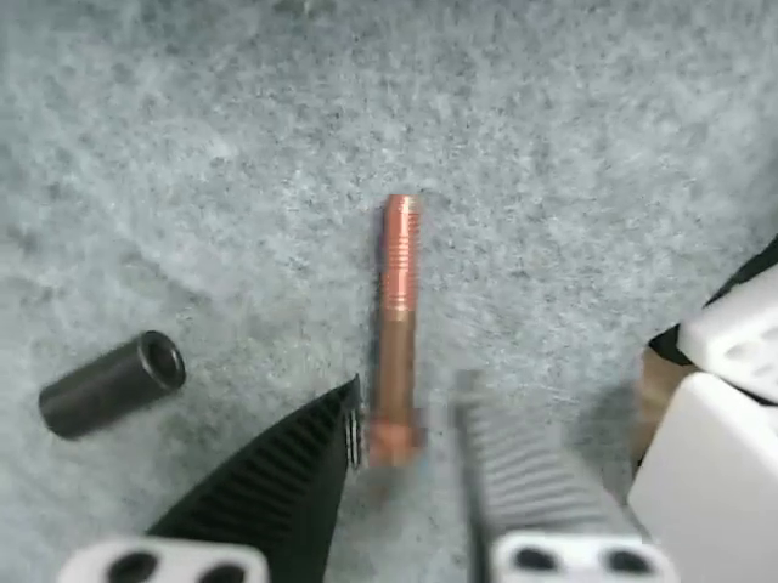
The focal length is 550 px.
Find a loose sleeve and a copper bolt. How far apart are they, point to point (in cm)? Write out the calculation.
Loose sleeve: pixel (113, 383), depth ≈ 15.1 cm
Copper bolt: pixel (398, 305), depth ≈ 14.6 cm
Gap across the image ≈ 8.1 cm
Depth gap = 15.1 − 14.6 = 0.5 cm
Total distance = √(gap across the image² + depth gap²) = √(8.1² + 0.5²) = 8.1 cm
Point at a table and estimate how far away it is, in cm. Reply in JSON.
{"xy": [584, 182], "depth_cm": 14.0}
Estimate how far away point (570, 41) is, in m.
0.126
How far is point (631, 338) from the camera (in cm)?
15.9
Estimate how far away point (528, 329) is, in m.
0.158
